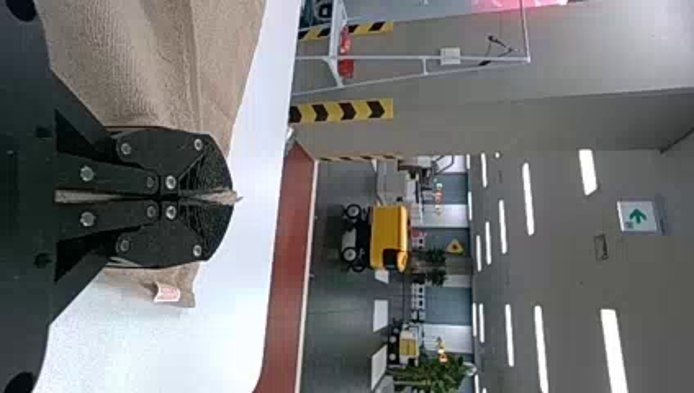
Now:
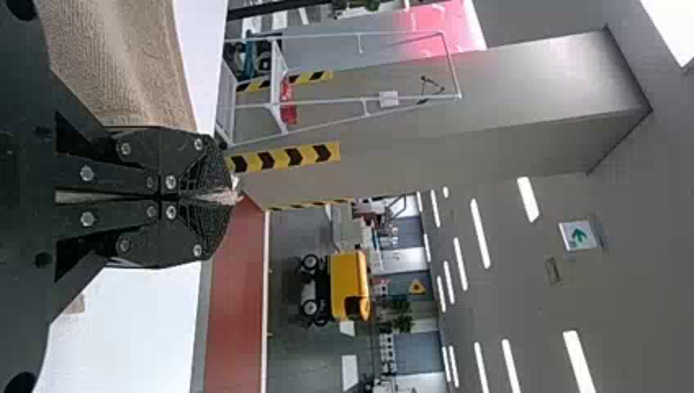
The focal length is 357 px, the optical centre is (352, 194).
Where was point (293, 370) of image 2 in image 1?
[330, 309]
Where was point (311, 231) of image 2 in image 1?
[356, 180]
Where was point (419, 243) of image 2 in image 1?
[463, 200]
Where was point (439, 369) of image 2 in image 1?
[466, 323]
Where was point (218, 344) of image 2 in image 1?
hidden
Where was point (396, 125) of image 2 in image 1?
[455, 86]
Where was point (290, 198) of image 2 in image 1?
[340, 151]
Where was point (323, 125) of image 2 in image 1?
[379, 81]
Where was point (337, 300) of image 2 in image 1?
[376, 250]
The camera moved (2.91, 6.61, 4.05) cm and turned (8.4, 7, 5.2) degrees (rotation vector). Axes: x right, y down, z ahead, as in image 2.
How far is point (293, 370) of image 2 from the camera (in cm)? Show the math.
Same point in image 1: (330, 309)
Lens distortion: small
Without the rotation = (330, 309) rotated by (-8.4, -7, -5.2) degrees = (297, 376)
Shift in y = 376 - 370 = 6 px, too small to triangulate
Estimated depth: about 341.7 cm
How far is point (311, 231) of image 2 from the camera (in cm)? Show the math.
Same point in image 1: (356, 180)
Lens distortion: small
Without the rotation = (356, 180) rotated by (-8.4, -7, -5.2) degrees = (313, 234)
Shift in y = 234 - 231 = 3 px, too small to triangulate
Estimated depth: about 495.6 cm
